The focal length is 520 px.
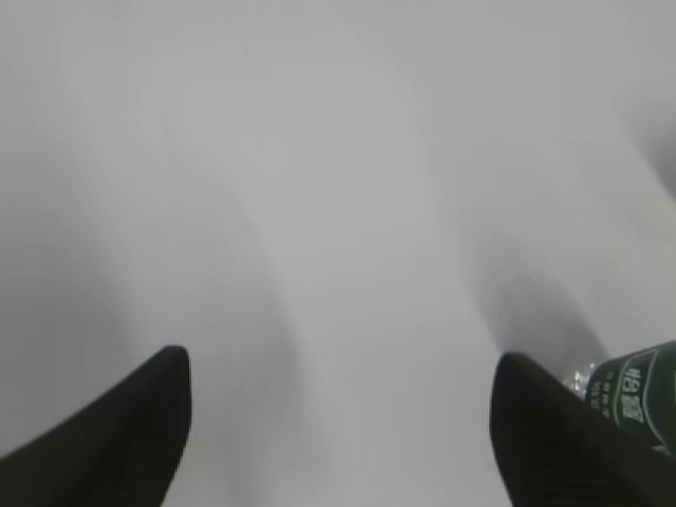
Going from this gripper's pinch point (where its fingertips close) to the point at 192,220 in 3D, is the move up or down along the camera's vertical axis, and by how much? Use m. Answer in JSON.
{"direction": "up", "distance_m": 0.040}

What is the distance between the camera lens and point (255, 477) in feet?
0.72

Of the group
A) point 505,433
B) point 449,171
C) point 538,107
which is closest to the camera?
point 505,433

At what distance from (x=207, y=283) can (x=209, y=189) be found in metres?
0.06

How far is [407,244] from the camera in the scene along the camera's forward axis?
0.959 ft

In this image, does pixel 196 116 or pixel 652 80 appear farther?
pixel 652 80

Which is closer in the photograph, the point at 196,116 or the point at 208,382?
the point at 208,382

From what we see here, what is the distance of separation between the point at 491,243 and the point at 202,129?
18.0 cm

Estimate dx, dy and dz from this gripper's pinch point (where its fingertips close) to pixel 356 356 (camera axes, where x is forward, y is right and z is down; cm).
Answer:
(13.4, 0.7, 2.7)

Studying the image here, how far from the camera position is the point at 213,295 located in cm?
25.3

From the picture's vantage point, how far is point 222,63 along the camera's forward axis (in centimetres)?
32.4

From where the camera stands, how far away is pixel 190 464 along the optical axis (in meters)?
0.22

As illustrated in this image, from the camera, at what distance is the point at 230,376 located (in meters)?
0.24

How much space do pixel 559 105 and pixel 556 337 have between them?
18.2 centimetres

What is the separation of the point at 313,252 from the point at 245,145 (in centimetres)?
7.7

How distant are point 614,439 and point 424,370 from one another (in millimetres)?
179

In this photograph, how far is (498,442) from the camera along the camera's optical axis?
0.381 ft

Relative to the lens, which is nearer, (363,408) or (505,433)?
(505,433)

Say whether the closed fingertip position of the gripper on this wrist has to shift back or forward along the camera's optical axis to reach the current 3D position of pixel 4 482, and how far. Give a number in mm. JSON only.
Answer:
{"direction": "back", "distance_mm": 53}

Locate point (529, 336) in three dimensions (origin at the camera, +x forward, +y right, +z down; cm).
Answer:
(28.1, 10.3, 5.4)

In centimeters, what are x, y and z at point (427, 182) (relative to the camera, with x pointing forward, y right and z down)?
(31.7, 5.4, -3.3)

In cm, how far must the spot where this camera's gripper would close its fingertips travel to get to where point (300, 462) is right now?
12.5

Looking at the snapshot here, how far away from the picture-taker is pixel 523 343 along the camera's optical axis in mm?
278

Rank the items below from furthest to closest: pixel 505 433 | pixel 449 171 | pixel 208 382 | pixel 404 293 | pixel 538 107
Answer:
pixel 538 107 → pixel 449 171 → pixel 404 293 → pixel 208 382 → pixel 505 433

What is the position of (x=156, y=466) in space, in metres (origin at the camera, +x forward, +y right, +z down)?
(0.099, -0.034, 0.044)

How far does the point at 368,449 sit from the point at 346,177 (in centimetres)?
14.8

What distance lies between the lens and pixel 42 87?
0.29 meters
